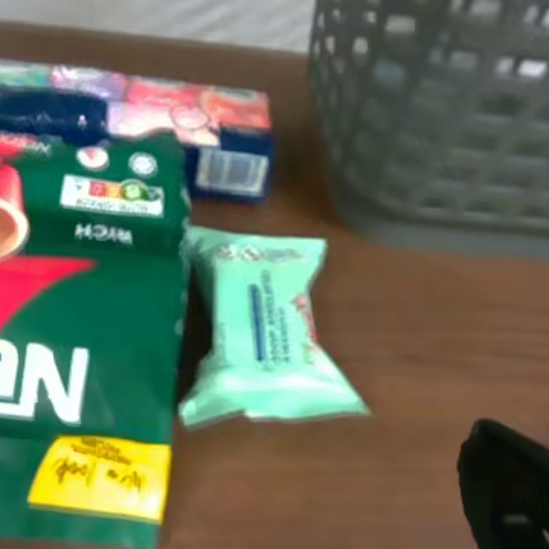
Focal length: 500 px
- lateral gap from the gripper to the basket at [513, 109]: 6 inches to the right
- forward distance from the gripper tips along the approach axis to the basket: 8 inches
